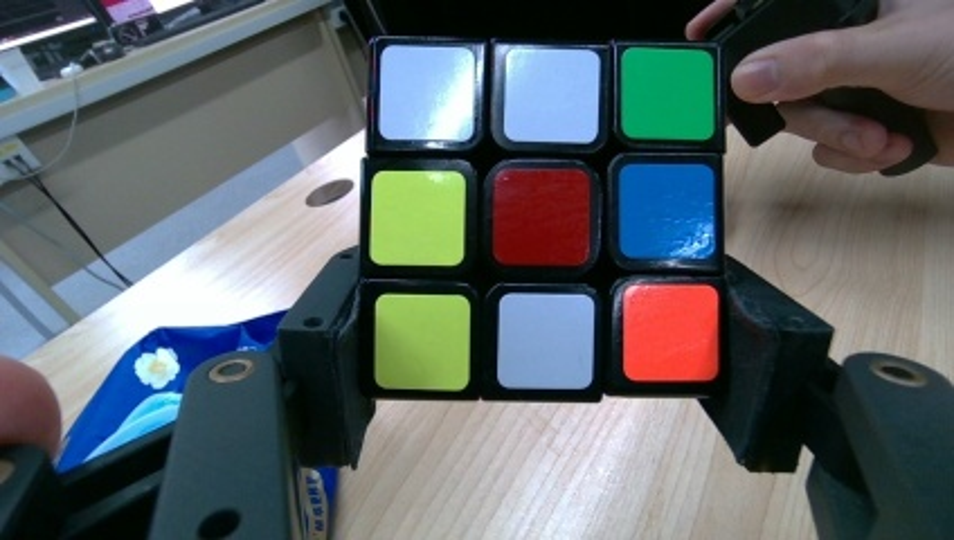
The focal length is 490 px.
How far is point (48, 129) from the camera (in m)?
1.17
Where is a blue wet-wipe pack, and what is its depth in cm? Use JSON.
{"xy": [138, 399], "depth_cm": 24.4}
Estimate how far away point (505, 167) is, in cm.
8.1
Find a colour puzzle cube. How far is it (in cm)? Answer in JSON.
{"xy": [541, 289], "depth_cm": 8.0}
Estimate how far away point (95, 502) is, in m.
0.06
